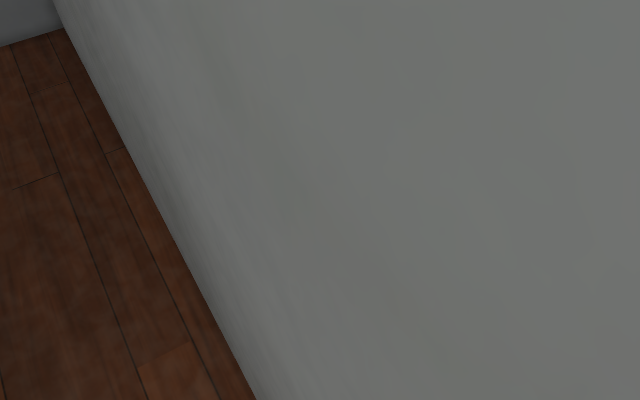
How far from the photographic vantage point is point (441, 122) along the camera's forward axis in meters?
0.131

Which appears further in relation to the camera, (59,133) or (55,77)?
(55,77)

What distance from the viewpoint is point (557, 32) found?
0.298 ft

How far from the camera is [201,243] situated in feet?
2.516

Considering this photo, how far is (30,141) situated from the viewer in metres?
1.557

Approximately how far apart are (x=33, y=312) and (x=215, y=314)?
1.389ft

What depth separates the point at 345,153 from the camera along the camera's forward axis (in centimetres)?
18.9

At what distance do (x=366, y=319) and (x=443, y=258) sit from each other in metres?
0.096

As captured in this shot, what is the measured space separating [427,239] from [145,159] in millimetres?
970

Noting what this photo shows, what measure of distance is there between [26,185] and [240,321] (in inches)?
38.99

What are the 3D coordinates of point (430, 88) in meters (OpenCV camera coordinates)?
(0.025, -0.026, 0.129)

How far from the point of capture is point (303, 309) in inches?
13.93

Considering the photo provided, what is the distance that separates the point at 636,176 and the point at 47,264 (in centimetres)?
139.1

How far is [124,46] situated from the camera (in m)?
0.616

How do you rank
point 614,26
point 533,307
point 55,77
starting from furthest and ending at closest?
point 55,77, point 533,307, point 614,26

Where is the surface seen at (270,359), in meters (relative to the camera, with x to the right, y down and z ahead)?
(-0.054, 0.175, 0.617)

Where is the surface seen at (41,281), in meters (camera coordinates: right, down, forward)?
(-0.627, 0.183, 1.265)

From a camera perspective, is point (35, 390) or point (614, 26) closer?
point (614, 26)

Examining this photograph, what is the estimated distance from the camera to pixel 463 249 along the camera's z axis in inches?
5.75

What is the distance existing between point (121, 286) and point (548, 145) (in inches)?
49.71

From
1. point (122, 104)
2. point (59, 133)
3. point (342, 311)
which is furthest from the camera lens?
point (59, 133)

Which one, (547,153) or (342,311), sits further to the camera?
(342,311)

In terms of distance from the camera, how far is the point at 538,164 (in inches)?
4.24
